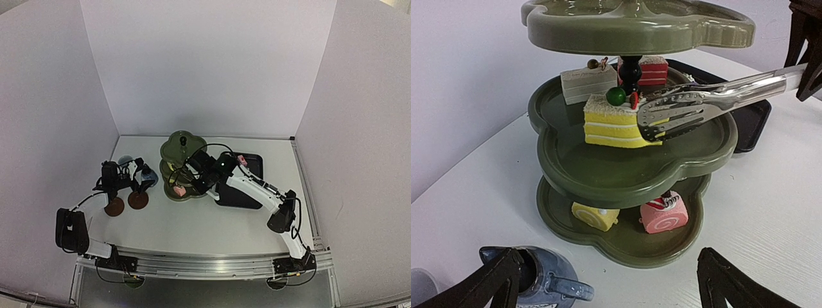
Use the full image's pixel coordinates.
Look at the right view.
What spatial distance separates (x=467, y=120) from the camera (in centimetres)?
40.0

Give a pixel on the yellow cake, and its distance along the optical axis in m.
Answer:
[607,126], 0.179 m

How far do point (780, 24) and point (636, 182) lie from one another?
0.773 m

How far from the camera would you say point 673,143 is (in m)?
0.209

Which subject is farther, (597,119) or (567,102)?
(567,102)

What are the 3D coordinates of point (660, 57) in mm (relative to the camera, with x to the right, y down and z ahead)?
(70, -129, 281)

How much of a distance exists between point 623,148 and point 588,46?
12.4 cm

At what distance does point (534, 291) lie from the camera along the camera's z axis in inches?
6.50

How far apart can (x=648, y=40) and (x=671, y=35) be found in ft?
0.045

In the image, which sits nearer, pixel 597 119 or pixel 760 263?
pixel 597 119

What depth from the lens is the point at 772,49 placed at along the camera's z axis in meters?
0.563

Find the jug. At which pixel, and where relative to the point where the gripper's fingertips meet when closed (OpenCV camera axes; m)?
(549,279), offset (-0.057, 0.070, 0.086)

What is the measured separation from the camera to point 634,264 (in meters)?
0.246

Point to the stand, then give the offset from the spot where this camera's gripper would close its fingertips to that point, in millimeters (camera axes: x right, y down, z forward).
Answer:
(572,170), offset (-33, -35, 95)

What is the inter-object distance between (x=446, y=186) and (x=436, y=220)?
8.0 cm

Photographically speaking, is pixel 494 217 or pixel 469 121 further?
pixel 469 121

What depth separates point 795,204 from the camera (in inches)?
10.85

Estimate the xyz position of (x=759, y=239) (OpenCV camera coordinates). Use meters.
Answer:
(0.215, 0.128, 0.250)

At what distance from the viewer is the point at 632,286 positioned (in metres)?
0.233

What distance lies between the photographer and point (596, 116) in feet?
0.584
